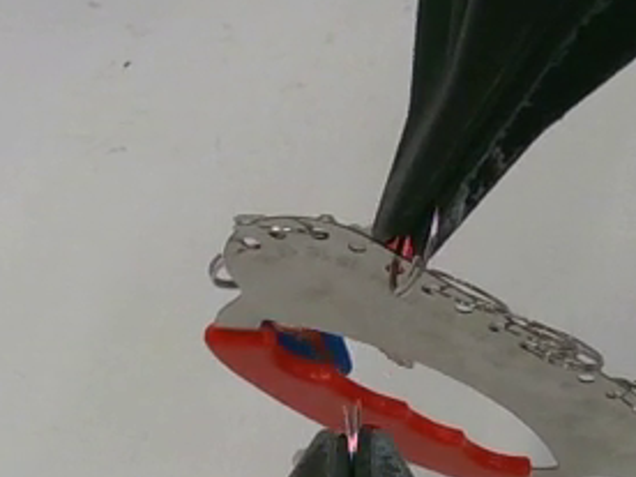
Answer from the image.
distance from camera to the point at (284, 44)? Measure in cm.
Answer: It's about 55 centimetres away.
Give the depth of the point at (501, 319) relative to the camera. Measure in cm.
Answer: It's roughly 20 centimetres from the lens.
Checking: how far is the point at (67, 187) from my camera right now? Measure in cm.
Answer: Estimated at 55 centimetres.
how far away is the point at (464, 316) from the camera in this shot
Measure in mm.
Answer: The camera is 203 millimetres from the point at (464, 316).
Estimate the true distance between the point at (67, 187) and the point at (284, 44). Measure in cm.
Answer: I'd say 15 centimetres.
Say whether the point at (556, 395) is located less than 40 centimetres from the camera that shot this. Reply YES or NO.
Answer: YES
